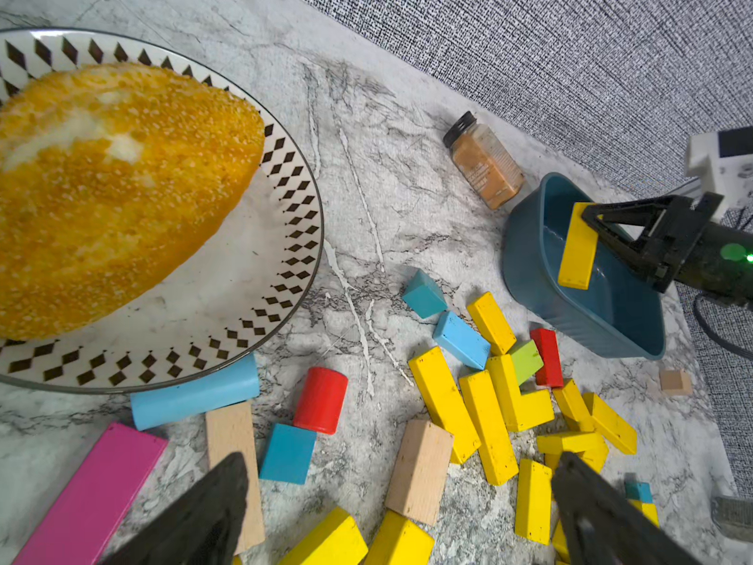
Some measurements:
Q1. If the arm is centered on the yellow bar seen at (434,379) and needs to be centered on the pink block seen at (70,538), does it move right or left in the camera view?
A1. left

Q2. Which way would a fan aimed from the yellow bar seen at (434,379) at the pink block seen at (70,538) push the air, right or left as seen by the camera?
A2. left

